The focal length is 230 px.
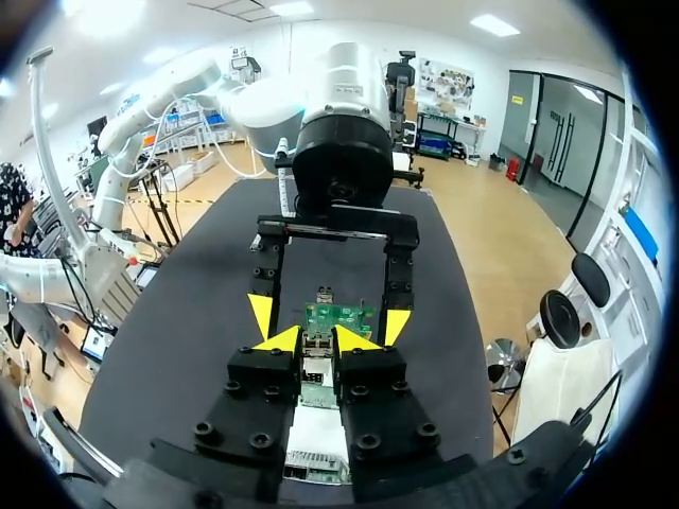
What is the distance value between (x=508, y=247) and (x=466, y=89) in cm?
316.1

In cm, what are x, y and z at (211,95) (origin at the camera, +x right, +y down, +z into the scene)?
(-27.8, -37.1, 40.2)

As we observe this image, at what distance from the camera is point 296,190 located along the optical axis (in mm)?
662

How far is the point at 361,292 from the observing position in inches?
15.25

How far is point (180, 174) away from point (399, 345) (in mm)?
3253

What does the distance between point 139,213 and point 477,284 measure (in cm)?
366.4

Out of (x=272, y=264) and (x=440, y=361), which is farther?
(x=440, y=361)

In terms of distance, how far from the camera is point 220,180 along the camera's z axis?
8.560 ft

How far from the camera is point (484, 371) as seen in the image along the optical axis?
0.246 m

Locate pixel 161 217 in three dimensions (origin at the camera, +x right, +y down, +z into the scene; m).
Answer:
(-1.504, -0.272, 1.647)

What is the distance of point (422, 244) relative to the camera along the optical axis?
0.480 m

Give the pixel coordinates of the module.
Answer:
[314,372]

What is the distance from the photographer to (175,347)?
0.287m

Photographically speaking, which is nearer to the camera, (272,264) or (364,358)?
(364,358)

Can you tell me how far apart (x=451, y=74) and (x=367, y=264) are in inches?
168.84

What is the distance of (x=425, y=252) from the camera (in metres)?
0.458

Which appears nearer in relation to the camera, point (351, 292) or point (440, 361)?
point (440, 361)

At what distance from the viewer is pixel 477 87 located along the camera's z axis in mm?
2571
